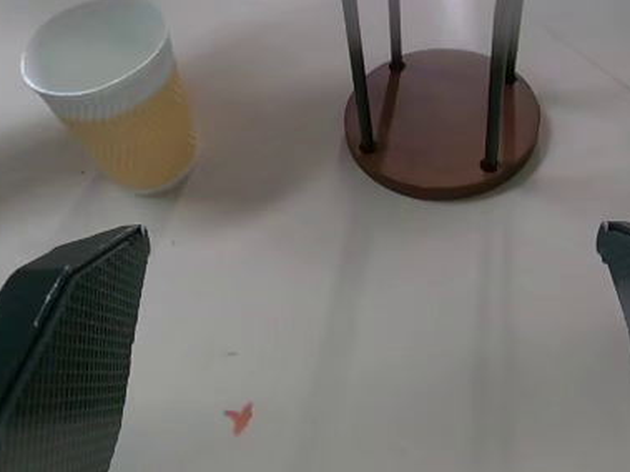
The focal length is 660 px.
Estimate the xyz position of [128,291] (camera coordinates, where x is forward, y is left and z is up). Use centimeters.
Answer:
(9.5, 2.7, -0.8)

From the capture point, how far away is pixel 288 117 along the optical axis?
0.377 metres

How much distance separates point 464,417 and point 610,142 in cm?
16.7

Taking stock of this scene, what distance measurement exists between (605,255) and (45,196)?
0.334 m

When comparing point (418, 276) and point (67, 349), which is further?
point (418, 276)

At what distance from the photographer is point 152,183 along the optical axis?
35.1cm

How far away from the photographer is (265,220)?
0.338 m

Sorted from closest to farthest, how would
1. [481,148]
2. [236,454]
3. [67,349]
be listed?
[67,349], [236,454], [481,148]

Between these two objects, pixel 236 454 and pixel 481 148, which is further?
pixel 481 148

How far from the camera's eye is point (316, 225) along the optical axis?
0.331 metres

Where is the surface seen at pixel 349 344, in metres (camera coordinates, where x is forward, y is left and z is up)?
(0.293, -0.015, -0.047)

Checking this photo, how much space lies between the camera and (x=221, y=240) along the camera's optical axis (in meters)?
0.335

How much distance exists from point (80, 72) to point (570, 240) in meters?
0.255

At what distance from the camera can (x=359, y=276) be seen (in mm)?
312

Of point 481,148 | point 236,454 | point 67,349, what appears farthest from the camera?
point 481,148

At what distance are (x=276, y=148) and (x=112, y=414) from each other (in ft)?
0.940

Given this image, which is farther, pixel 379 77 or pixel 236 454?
pixel 379 77

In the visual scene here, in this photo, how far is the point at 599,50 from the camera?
0.372m

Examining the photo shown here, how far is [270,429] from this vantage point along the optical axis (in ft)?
0.910

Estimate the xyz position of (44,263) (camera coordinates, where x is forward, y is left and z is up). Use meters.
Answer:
(0.081, 0.033, -0.003)

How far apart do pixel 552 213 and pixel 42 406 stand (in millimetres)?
290

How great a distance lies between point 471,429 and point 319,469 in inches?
2.44

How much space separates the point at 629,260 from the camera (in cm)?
9.5
